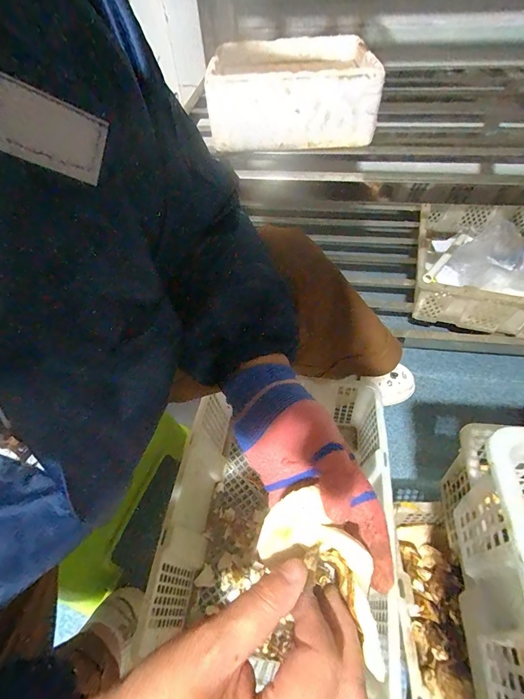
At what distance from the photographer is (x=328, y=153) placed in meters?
0.644

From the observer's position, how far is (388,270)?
1102 millimetres

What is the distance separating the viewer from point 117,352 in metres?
0.215

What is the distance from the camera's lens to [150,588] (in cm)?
50.3

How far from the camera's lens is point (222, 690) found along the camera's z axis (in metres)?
0.156

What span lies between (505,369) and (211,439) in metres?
0.760

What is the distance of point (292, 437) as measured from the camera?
0.252 meters

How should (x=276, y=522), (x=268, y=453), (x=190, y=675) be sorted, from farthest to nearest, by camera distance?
(x=268, y=453) > (x=276, y=522) > (x=190, y=675)

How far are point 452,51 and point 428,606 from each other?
1.235 metres

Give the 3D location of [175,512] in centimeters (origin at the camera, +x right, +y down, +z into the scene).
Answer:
(-14.4, 27.2, 57.8)

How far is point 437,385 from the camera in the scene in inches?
33.70

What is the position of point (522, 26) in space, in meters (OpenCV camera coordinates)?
(0.625, -0.774, 0.827)

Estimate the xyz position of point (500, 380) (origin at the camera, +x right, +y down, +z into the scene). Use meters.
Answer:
(0.605, 0.079, 0.874)

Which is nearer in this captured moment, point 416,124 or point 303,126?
point 303,126

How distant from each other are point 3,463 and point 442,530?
0.664m

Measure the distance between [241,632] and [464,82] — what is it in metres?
1.214

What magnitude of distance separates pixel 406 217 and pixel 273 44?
2.015 feet

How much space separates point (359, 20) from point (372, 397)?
3.361ft

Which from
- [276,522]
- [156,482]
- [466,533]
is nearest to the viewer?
[276,522]

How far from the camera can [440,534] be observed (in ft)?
1.937

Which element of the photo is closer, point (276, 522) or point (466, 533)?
point (276, 522)

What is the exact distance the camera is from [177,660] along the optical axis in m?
0.163

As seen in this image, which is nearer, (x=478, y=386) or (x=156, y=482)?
(x=156, y=482)
